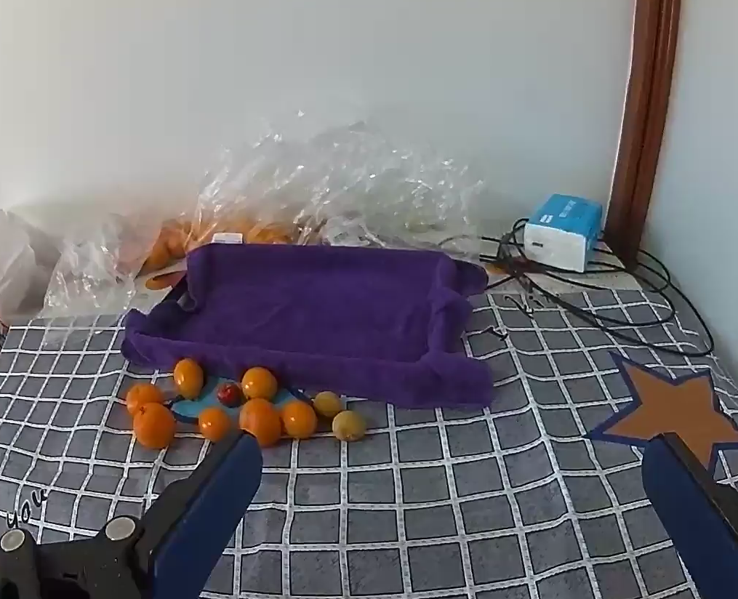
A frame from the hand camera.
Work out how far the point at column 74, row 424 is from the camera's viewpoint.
392 mm
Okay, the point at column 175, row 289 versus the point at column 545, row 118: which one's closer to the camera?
the point at column 175, row 289
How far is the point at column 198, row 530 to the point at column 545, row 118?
707 mm
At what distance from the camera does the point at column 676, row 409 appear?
349 mm
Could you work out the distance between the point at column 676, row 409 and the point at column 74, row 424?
616 mm
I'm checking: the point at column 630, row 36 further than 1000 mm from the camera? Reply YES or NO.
NO
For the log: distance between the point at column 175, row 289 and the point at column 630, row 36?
761 mm
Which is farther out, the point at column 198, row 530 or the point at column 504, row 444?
the point at column 504, row 444
